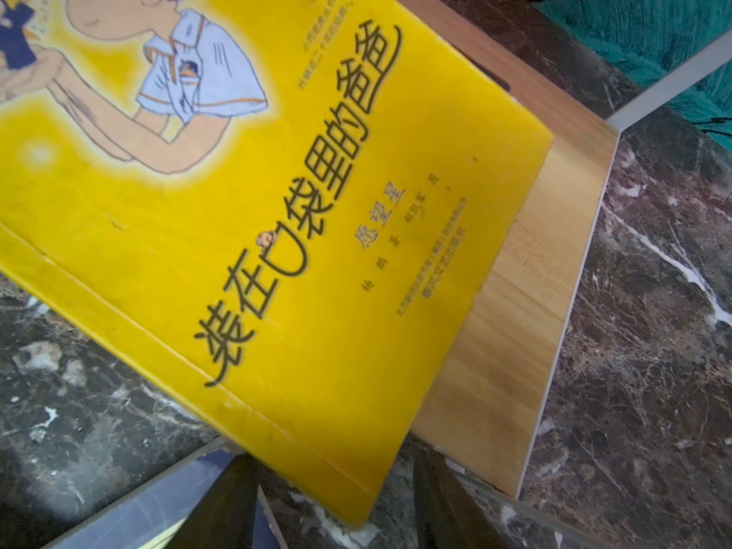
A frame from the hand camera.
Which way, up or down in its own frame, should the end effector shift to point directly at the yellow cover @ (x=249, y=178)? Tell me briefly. It's up in the gripper's frame.
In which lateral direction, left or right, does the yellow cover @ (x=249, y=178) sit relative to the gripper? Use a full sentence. From the hand's current position, the yellow cover @ (x=249, y=178) is to the left.
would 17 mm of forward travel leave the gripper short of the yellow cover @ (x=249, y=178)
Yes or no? Yes
